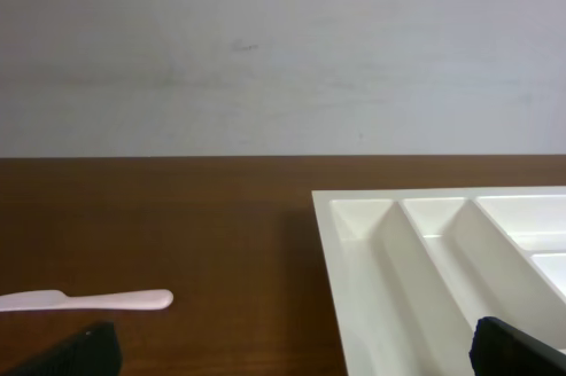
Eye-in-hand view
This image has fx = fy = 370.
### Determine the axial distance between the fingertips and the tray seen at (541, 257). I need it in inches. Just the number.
8.2

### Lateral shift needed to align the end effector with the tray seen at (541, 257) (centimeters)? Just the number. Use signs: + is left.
-21.8

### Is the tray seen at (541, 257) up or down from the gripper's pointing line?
down

